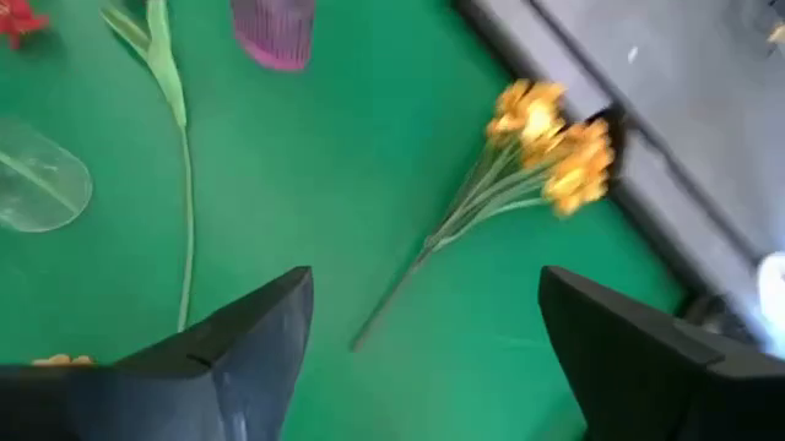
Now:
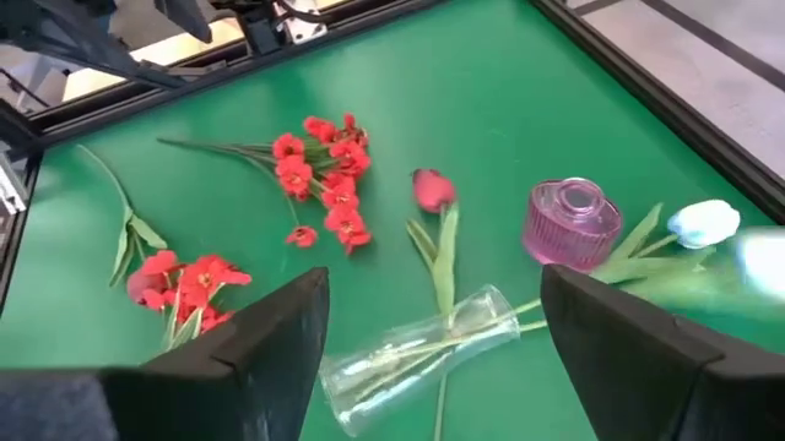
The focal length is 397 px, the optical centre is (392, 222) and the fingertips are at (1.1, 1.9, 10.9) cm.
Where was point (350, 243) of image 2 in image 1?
[13, 30]
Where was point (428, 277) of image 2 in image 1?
[145, 70]
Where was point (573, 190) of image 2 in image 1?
out of view
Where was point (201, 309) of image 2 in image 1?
out of view
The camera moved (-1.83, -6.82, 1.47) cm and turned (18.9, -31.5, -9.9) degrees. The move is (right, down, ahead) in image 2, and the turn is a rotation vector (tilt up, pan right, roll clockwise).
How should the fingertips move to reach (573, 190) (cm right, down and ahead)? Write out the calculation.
In image 1: out of view, so can't triangulate
Estimated depth: about 30.0 cm
Right of the camera = (x - centre x) * depth / focal length = (573 - 392) * 30.0 / 397 = 13.7 cm
Down from the camera = (y - centre y) * depth / focal length = (190 - 222) * 30.0 / 397 = -2.4 cm
Offset = (right, down, depth) - fingertips = (13.7, -2.4, 30.0) - (1.1, 1.9, 10.9) = (12.6, -4.3, 19.1) cm
Would the fingertips close on that exact spot? no
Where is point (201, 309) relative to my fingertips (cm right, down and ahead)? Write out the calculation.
In image 1: out of view, so can't triangulate
Estimated depth: about 31.6 cm
Right of the camera = (x - centre x) * depth / focal length = (201 - 392) * 31.6 / 397 = -15.2 cm
Down from the camera = (y - centre y) * depth / focal length = (309 - 222) * 31.6 / 397 = 6.9 cm
Offset = (right, down, depth) - fingertips = (-15.2, 6.9, 31.6) - (1.1, 1.9, 10.9) = (-16.3, 5.0, 20.7) cm
Would the fingertips close on that exact spot? no
